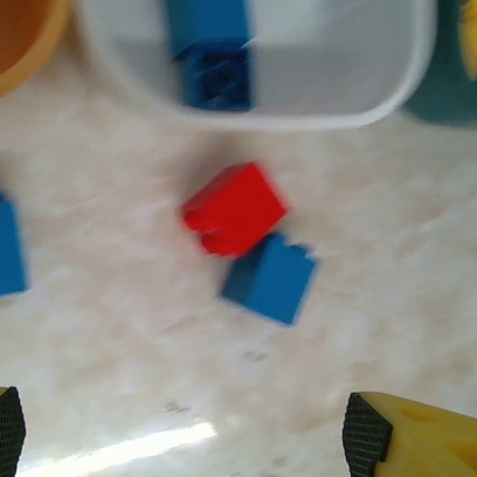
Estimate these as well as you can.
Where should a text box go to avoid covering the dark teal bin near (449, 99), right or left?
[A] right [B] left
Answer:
[B] left
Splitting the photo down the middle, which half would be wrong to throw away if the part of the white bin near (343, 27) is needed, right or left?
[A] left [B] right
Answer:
[B] right
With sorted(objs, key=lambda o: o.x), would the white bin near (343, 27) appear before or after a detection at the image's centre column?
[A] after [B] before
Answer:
[A] after
